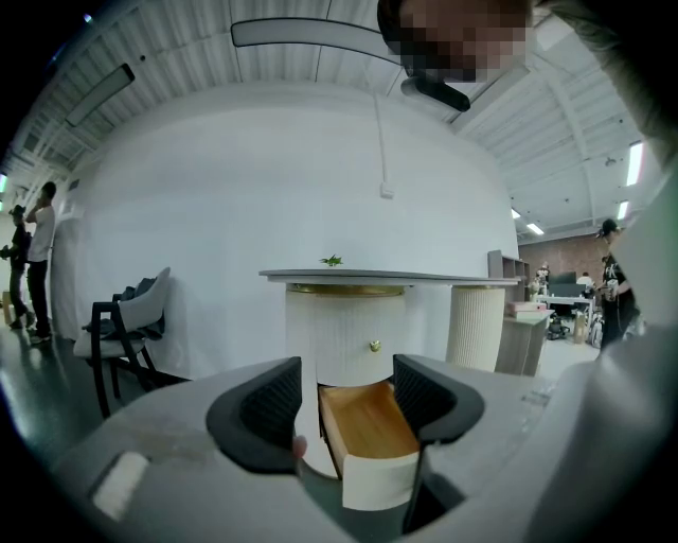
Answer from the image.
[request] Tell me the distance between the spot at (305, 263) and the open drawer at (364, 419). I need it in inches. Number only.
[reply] 28.3
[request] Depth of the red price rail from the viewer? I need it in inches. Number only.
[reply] No red price rail visible
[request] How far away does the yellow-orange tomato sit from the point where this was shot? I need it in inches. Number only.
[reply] Can't see any yellow-orange tomato
